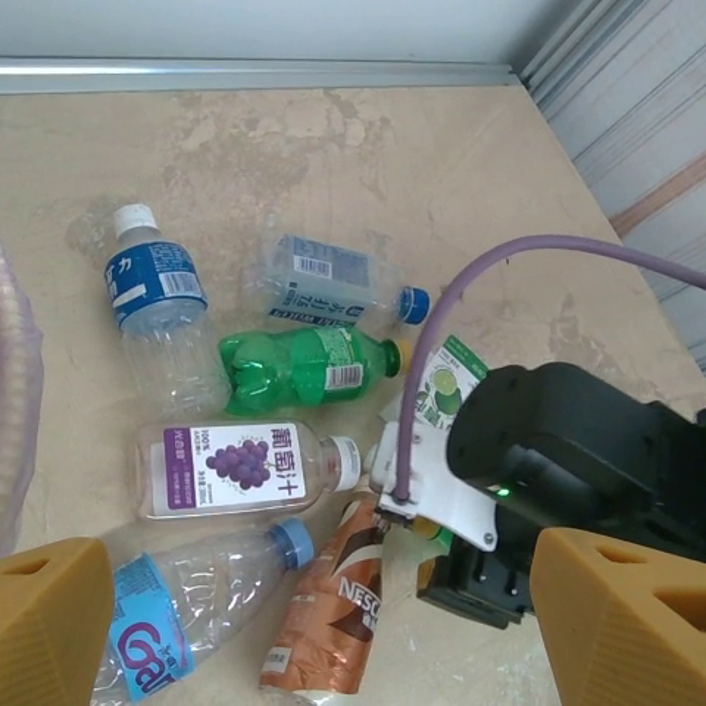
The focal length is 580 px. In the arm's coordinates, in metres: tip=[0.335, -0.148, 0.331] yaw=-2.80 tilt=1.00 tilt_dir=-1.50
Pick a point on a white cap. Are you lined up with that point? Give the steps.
White cap: pixel (344, 444)
Going straight down, the gripper lands at: (123, 622)
Offset right in the picture ≈ 0.138 m
Offset up in the picture ≈ 0.122 m
Picture right, in the arm's axes = (cos(yaw), sin(yaw)) = (cos(-2.80), sin(-2.80)) = (-0.942, -0.335)
Picture up, in the arm's axes = (-sin(yaw), cos(yaw)) = (0.335, -0.942)
Move = offset right * picture right + offset up * picture up = 0.138 * (-0.942, -0.335) + 0.122 * (0.335, -0.942) = (-0.089, -0.161) m
New position = tip + move = (0.335, -0.148) + (-0.089, -0.161) = (0.246, -0.309) m
Length of the move = sqrt((-0.089)^2 + (-0.161)^2) = 0.184 m
Lined up (within 0.02 m)? 0.184 >= 0.02, so no
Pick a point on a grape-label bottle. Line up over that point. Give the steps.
Grape-label bottle: pixel (221, 466)
Going straight down, the gripper lands at: (123, 622)
Offset right in the picture ≈ 0.048 m
Offset up in the picture ≈ 0.094 m
Picture right, in the arm's axes = (cos(yaw), sin(yaw)) = (cos(-2.80), sin(-2.80)) = (-0.942, -0.335)
Picture up, in the arm's axes = (-sin(yaw), cos(yaw)) = (0.335, -0.942)
Move = offset right * picture right + offset up * picture up = 0.048 * (-0.942, -0.335) + 0.094 * (0.335, -0.942) = (-0.014, -0.105) m
New position = tip + move = (0.335, -0.148) + (-0.014, -0.105) = (0.321, -0.253) m
Length of the move = sqrt((-0.014)^2 + (-0.105)^2) = 0.106 m
Lined up to begin with (within 0.02 m)? 0.106 >= 0.02, so no
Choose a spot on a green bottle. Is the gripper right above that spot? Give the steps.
Green bottle: pixel (303, 366)
Going straight down, the gripper lands at: (123, 622)
Offset right in the picture ≈ 0.097 m
Offset up in the picture ≈ 0.168 m
Picture right, in the arm's axes = (cos(yaw), sin(yaw)) = (cos(-2.80), sin(-2.80)) = (-0.942, -0.335)
Picture up, in the arm's axes = (-sin(yaw), cos(yaw)) = (0.335, -0.942)
Move = offset right * picture right + offset up * picture up = 0.097 * (-0.942, -0.335) + 0.168 * (0.335, -0.942) = (-0.035, -0.191) m
New position = tip + move = (0.335, -0.148) + (-0.035, -0.191) = (0.300, -0.339) m
Length of the move = sqrt((-0.035)^2 + (-0.191)^2) = 0.194 m
Lined up (within 0.02 m)? 0.194 >= 0.02, so no
